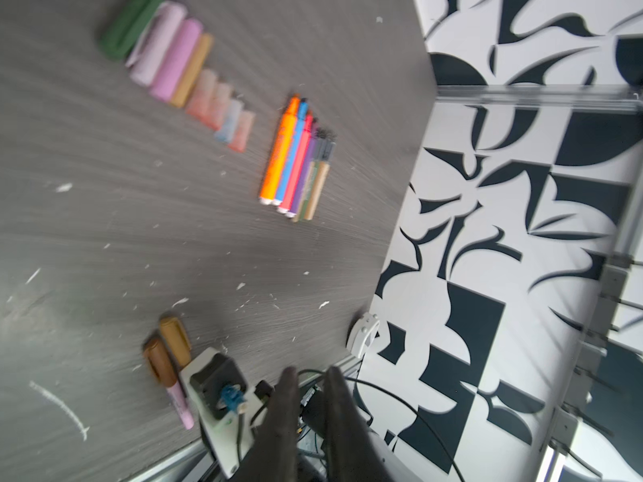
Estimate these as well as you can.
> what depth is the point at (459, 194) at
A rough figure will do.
76 cm
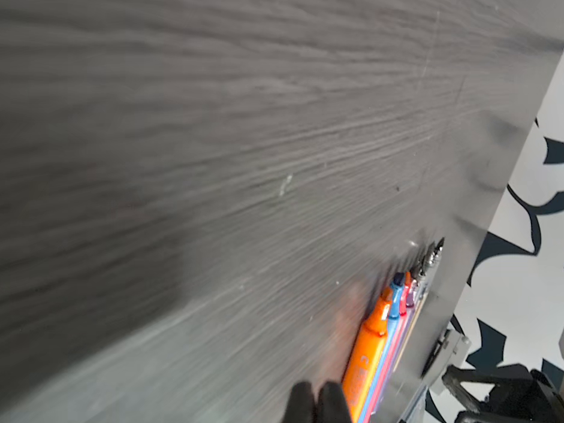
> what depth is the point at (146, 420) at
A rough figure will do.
10 cm
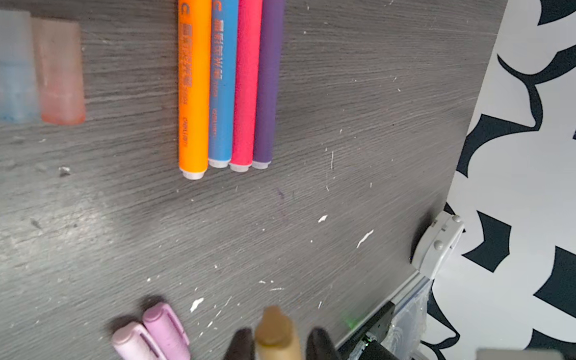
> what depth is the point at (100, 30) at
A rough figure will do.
14 cm
